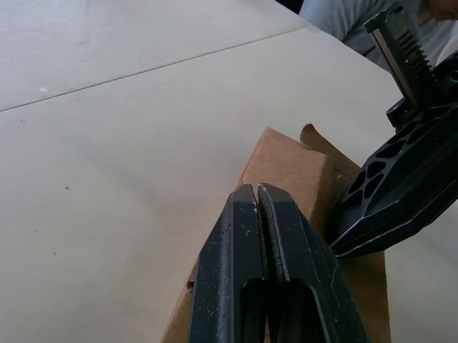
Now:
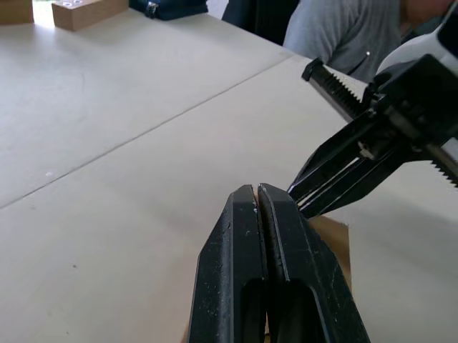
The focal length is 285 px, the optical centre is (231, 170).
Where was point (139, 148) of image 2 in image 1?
[144, 82]
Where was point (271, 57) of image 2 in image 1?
[287, 23]
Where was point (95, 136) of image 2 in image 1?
[98, 63]
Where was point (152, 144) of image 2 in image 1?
[158, 81]
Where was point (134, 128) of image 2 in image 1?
[141, 63]
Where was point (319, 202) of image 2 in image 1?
moved
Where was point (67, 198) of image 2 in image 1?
[63, 117]
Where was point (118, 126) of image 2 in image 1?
[123, 57]
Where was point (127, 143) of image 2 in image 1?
[132, 76]
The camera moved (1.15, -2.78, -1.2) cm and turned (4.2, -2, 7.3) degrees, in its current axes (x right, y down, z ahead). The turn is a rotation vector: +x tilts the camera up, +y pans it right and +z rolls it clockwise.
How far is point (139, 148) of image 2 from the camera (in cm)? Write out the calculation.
In image 1: (144, 82)
Lens distortion: small
Without the rotation = (144, 82) rotated by (-4.2, 2, -7.3) degrees = (147, 116)
Parallax in y = 116 - 148 = -32 px
Pixels from centre = 116 - 170 = -54 px
Depth = (focal length * move down - pixels from centre * move ahead) / parallax = (285 * (-2.78) - (-54) * (-1.2)) / (-32) = (-792.3 - 64.8) / (-32) = -857.1 / (-32) = 26.8 cm
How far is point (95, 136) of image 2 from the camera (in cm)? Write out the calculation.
In image 1: (98, 63)
Lens distortion: small
Without the rotation = (98, 63) rotated by (-4.2, 2, -7.3) degrees = (102, 104)
Parallax in y = 104 - 136 = -32 px
Pixels from centre = 104 - 170 = -66 px
Depth = (focal length * move down - pixels from centre * move ahead) / parallax = (285 * (-2.78) - (-66) * (-1.2)) / (-32) = (-792.3 - 79.2) / (-32) = -871.5 / (-32) = 27.2 cm
